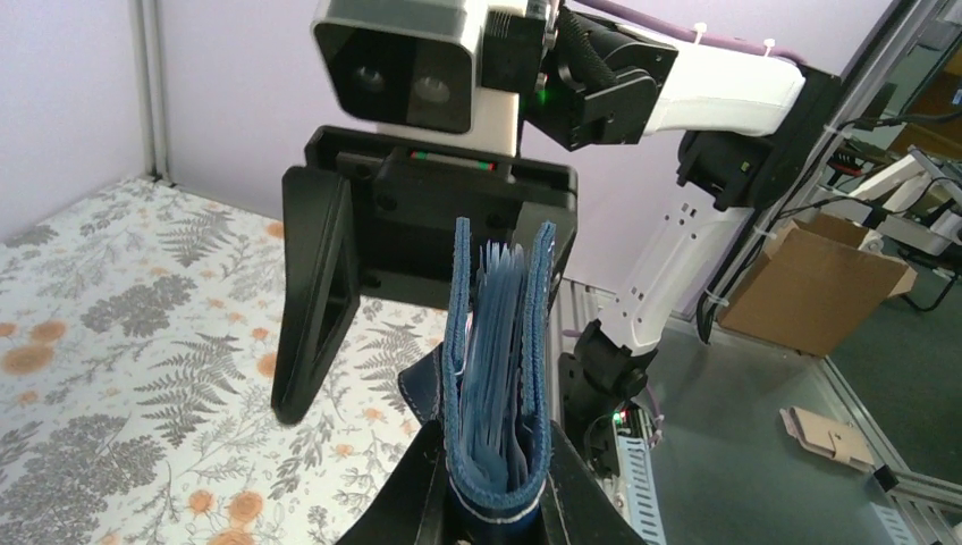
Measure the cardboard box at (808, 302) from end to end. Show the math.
Actual size ≈ 23.8 cm
Opposite edges: (775, 342), (864, 237)
Size in the image = sqrt((864 - 775)^2 + (342 - 237)^2) = 138 px
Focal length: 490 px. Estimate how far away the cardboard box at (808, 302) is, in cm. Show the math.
Distance = focal length * actual size / size in the image = 490 * 23.8 / 138 = 84.5 cm
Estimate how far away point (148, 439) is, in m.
0.473
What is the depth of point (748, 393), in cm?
80.5
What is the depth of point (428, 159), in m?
0.177
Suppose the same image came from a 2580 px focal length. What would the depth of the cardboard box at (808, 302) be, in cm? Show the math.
Distance = focal length * actual size / size in the image = 2580 * 23.8 / 138 = 445.0 cm
